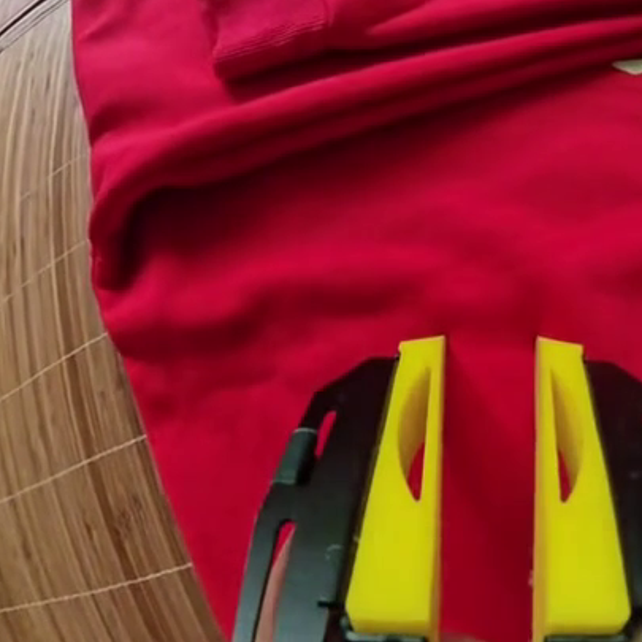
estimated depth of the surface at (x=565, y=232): 0.158m.
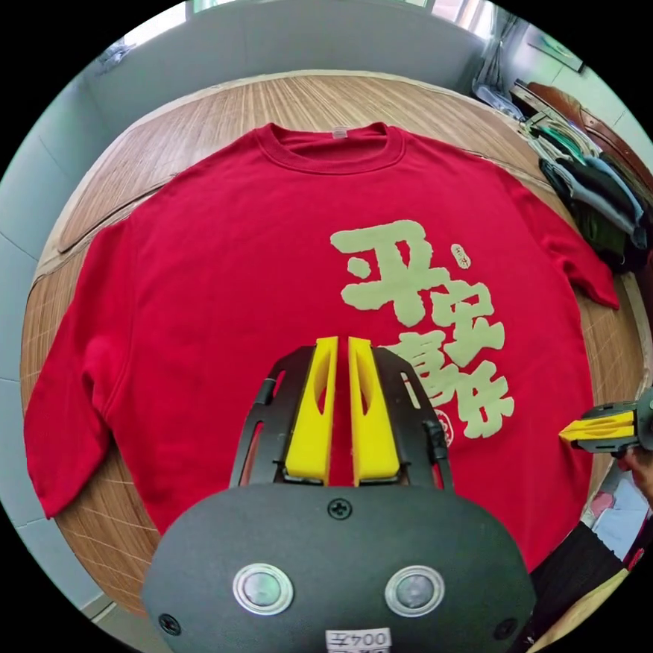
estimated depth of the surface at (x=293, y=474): 0.057m.
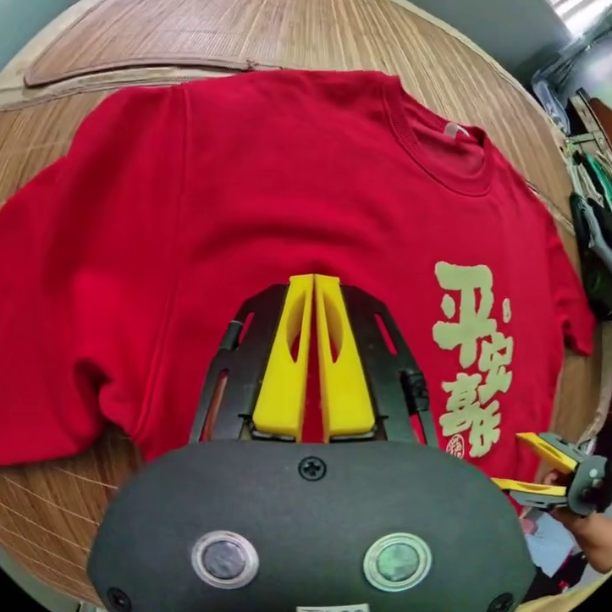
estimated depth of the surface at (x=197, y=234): 0.149m.
